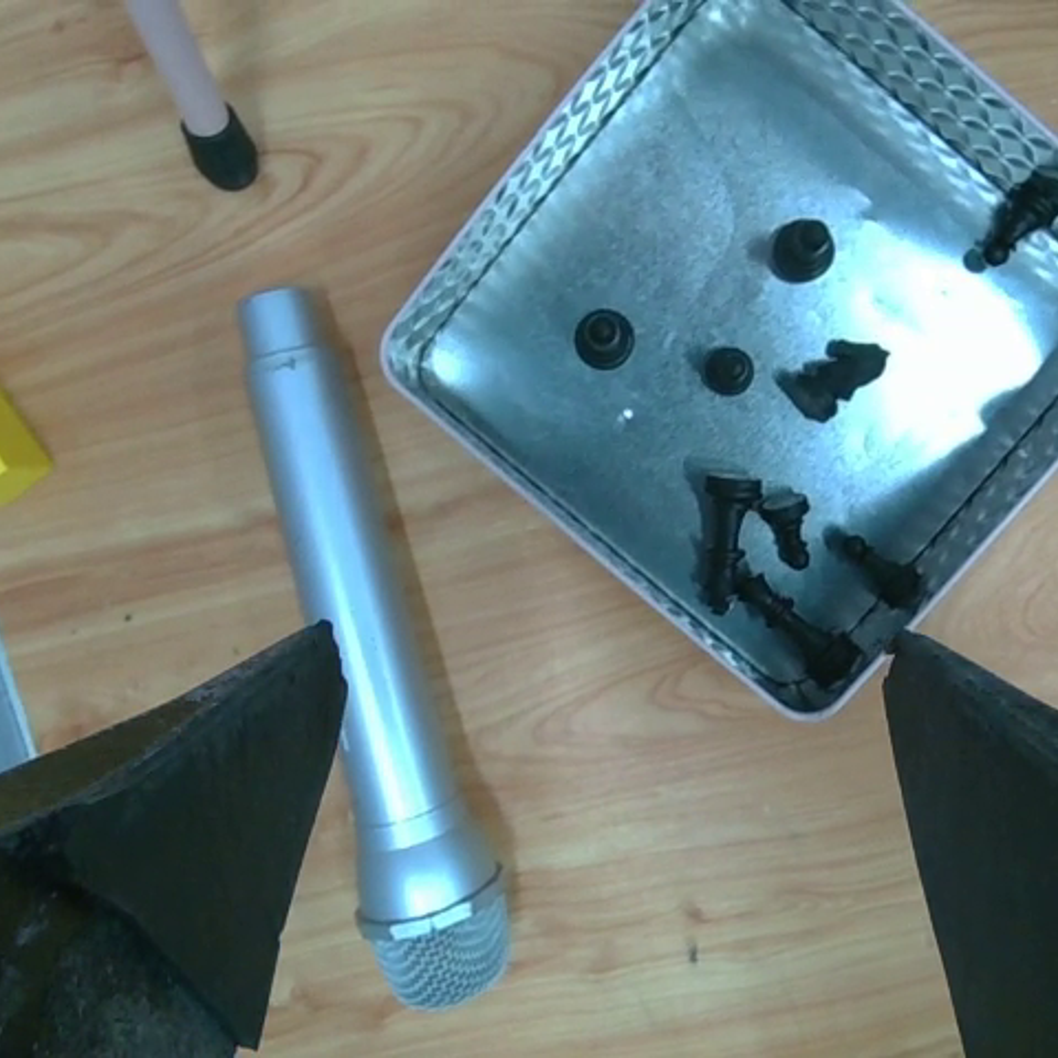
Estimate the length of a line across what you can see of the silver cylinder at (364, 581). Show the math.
True span ≈ 23.0 cm
Opposite edges: (305, 291), (451, 1004)
Span in pixels = sqrt((451 - 305)^2 + (1004 - 291)^2) = 728 px
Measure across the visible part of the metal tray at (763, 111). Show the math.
True span ≈ 18.2 cm
Opposite edges: (586, 546), (985, 78)
Span in pixels = sqrt((985 - 586)^2 + (546 - 78)^2) = 615 px
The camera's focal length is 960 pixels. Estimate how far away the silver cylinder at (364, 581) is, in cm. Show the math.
Depth = focal length * true span / span in pixels = 960 * 23.0 / 728 = 30.3 cm
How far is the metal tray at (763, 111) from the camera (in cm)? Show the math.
Depth = focal length * true span / span in pixels = 960 * 18.2 / 615 = 28.4 cm
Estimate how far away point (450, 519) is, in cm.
32.7
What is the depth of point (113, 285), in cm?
32.5
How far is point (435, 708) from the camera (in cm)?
31.3
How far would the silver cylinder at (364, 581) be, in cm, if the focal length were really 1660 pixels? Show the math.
Depth = focal length * true span / span in pixels = 1660 * 23.0 / 728 = 52.4 cm
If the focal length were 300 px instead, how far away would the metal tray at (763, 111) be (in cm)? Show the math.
Depth = focal length * true span / span in pixels = 300 * 18.2 / 615 = 8.9 cm
